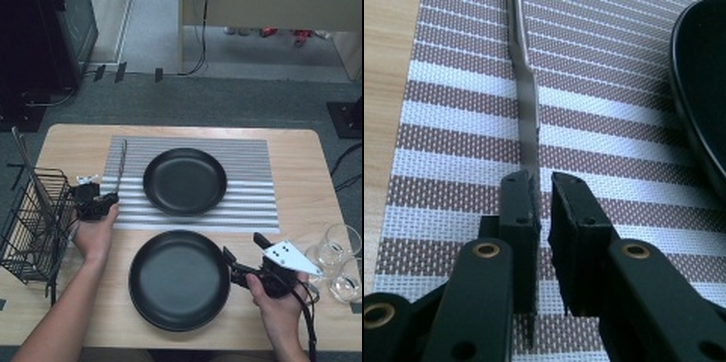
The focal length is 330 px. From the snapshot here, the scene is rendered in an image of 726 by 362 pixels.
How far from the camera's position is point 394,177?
0.357 ft

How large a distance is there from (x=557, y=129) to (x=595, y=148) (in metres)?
0.019

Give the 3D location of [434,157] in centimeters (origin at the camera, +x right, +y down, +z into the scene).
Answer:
(-4.1, -0.9, 11.8)

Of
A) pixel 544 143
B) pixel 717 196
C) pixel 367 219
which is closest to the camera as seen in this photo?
pixel 367 219

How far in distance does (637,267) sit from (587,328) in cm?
5.8

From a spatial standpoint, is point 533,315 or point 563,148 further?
point 563,148

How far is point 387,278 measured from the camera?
0.094m

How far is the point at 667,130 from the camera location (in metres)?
0.177

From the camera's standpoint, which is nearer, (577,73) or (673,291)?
(673,291)

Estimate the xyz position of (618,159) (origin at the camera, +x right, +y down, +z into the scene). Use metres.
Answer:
(0.033, -0.010, 0.154)

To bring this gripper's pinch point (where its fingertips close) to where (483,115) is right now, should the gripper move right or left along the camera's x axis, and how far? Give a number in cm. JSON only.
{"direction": "left", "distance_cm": 2.3}

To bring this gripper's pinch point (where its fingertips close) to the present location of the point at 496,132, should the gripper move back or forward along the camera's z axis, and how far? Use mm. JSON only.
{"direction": "forward", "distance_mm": 20}

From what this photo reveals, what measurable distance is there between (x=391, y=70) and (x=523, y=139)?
61 millimetres

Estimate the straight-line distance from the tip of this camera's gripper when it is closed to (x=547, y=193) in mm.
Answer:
6

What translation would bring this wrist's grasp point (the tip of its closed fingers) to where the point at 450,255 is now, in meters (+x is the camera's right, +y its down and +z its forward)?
(-0.029, 0.017, -0.009)

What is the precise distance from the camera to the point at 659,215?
14.8 cm

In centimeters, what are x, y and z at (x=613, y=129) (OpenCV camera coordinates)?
(3.3, -2.5, 16.2)

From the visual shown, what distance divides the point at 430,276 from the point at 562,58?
128mm

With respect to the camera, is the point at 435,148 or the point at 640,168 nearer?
the point at 435,148

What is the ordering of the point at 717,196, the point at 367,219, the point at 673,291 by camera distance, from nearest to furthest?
the point at 673,291, the point at 367,219, the point at 717,196

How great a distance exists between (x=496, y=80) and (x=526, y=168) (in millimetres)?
53

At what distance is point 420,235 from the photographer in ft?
0.339

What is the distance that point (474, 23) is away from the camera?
0.160 m

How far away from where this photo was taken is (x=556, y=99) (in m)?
0.157

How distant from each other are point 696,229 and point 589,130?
0.065m

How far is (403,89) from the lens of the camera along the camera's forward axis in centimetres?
12.7

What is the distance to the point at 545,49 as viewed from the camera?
17.1 cm
